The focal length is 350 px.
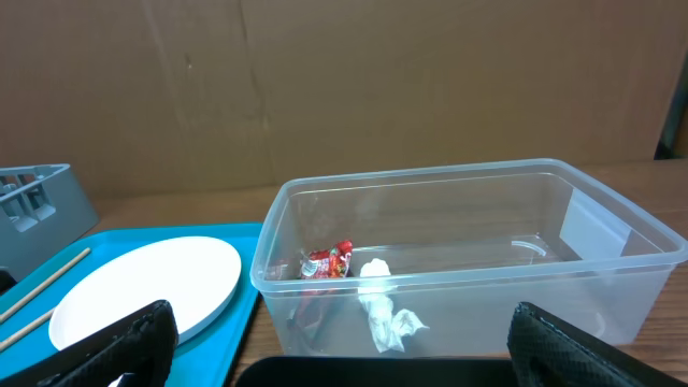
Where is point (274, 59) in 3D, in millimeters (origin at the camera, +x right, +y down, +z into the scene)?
(-105, -210, 553)

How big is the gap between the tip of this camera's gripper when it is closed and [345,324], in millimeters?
193

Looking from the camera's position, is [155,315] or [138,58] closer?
[155,315]

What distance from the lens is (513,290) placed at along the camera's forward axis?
0.828 feet

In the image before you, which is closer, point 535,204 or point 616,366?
point 616,366

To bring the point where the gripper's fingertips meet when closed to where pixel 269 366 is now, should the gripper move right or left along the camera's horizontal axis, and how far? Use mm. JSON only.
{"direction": "left", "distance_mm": 53}

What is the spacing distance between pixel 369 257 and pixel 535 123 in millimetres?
392

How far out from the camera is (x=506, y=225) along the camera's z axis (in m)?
0.43

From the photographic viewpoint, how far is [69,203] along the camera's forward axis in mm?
528

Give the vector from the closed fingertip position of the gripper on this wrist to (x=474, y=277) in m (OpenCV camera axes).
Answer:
(0.095, 0.026, 0.150)

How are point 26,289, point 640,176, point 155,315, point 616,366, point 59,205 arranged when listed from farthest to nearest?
point 640,176 > point 59,205 > point 26,289 > point 155,315 > point 616,366

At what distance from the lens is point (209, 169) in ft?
2.10

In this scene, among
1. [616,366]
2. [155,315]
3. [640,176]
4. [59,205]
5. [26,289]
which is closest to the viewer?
[616,366]

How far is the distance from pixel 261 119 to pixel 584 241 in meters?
0.49

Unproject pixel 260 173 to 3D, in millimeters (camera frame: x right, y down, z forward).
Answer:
(-148, -34, 643)

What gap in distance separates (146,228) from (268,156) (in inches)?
8.95

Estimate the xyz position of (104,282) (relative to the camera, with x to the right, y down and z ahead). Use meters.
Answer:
(-0.275, 0.105, 0.403)

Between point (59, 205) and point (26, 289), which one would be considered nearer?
point (26, 289)

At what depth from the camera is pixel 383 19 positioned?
0.52 meters

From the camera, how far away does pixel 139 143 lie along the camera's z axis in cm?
62.1

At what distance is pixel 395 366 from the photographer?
25.0 cm

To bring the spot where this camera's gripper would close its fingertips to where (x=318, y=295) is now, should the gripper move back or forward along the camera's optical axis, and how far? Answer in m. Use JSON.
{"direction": "forward", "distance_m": 0.158}

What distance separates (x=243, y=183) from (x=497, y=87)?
47.1cm

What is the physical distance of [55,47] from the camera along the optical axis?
0.55m

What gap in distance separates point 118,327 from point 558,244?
43.8 cm

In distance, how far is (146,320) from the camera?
82 mm

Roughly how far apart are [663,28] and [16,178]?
103.9 cm
